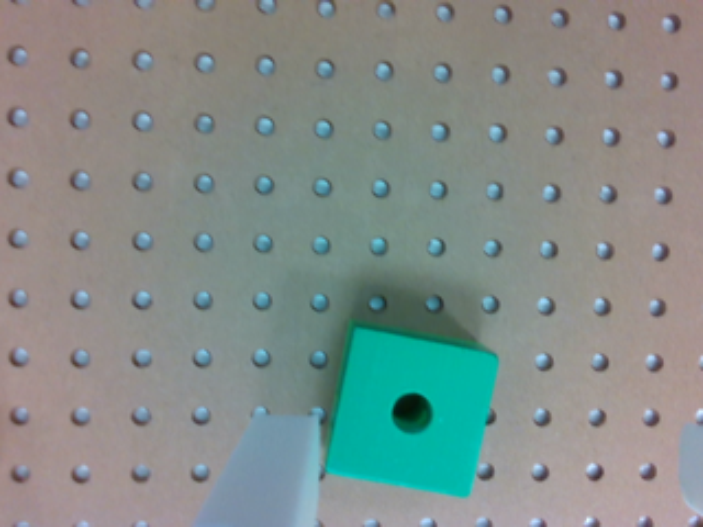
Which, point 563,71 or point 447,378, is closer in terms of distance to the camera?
point 447,378

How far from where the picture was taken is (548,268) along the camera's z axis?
30.0cm

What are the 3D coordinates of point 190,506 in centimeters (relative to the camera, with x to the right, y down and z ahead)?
(-7.1, 10.6, 29.6)

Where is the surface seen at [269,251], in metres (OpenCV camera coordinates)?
(-0.036, -0.005, 0.290)

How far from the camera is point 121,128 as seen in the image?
28.2 cm

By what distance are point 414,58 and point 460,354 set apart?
5.00 inches

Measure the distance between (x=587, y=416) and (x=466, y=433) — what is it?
0.234 ft

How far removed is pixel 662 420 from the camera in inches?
12.21

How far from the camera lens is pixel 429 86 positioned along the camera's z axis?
29.0 cm

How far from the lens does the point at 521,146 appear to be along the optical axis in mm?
295

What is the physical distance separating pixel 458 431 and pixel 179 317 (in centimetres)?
12.6

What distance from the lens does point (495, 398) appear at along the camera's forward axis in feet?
0.99

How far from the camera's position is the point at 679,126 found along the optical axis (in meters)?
0.30

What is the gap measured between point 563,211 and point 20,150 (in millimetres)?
231

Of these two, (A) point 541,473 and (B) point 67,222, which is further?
(A) point 541,473

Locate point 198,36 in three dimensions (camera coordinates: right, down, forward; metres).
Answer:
(-0.064, -0.094, 0.281)

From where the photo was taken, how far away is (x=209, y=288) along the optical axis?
28.9 centimetres

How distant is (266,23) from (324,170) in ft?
0.21

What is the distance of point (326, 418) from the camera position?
29.8 cm

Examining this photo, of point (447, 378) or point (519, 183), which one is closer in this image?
point (447, 378)

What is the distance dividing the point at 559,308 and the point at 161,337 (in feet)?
0.57
